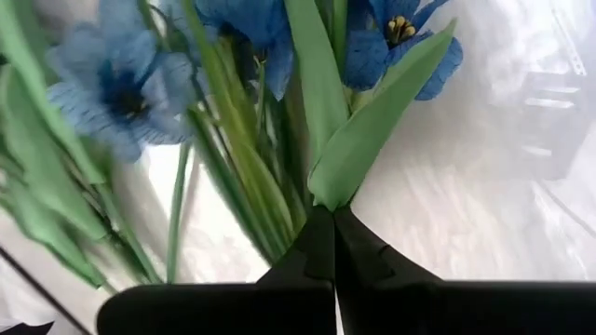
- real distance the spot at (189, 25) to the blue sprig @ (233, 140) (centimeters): 4.0
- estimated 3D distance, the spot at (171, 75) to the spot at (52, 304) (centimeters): 32.5
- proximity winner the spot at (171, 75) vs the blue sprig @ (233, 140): spot at (171, 75)
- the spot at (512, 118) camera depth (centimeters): 9.7
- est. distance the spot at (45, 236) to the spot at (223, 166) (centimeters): 15.7
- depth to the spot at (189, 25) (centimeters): 9.3
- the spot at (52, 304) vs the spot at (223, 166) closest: spot at (223, 166)
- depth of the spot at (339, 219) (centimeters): 9.2
